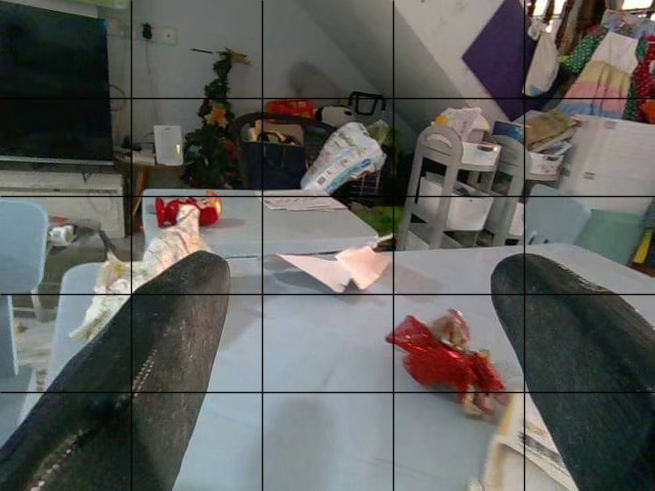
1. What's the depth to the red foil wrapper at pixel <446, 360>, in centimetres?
28.1 cm.
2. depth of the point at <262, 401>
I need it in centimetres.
26.3 cm.
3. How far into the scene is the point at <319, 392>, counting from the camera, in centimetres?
27.9 cm.
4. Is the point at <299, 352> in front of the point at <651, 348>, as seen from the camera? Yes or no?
No.
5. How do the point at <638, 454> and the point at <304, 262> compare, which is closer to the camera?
The point at <638, 454>.
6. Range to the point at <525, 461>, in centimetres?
24.1 cm.
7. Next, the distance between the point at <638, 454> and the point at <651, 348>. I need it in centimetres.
1.6 cm.
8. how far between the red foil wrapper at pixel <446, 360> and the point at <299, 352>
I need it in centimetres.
10.8 cm.
